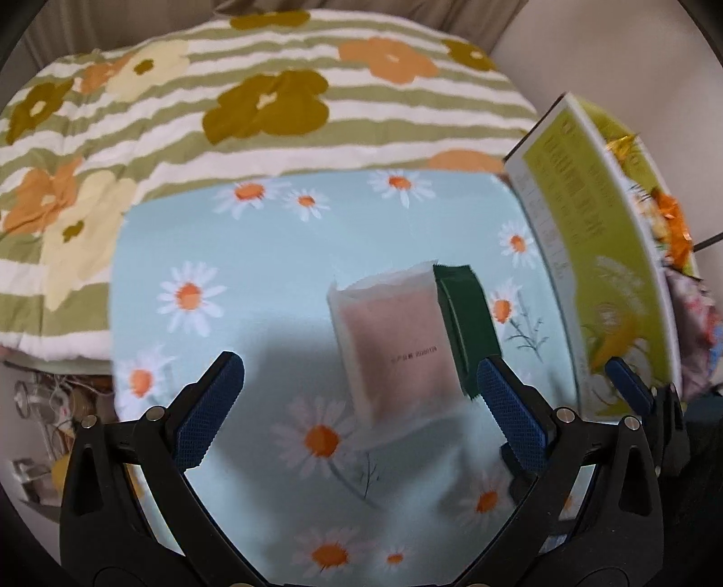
From this vantage point, how far off is the surface at (190, 182) (millimeters)?
Answer:
370 millimetres
Estimate, in the real 3D scene, the distance from the surface at (412, 435) to the surface at (530, 425). Use millimeters.
Answer:
127 millimetres
what is distance of the surface at (479, 254) to the camera
Use millimeters.
Answer:
230 millimetres
Find the distance between the surface at (430, 179) and the camera. Use millimeters.
Answer:
261 millimetres
Depth to the surface at (335, 489), please. Use millimeters.
Answer:
147 millimetres
distance from camera to the surface at (472, 106) (millimeters)?
Answer:
618 millimetres
How far is it from the surface at (335, 489) over to the surface at (479, 254) (millimeters)?
Answer:
220 millimetres
